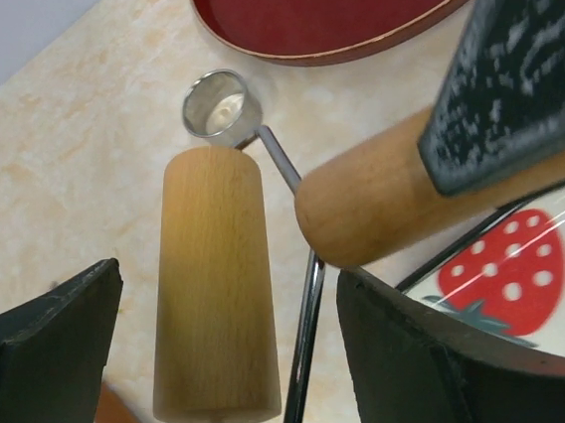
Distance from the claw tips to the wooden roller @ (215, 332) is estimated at 29mm.
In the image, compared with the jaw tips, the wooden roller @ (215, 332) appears lower.
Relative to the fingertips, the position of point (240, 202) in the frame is higher.
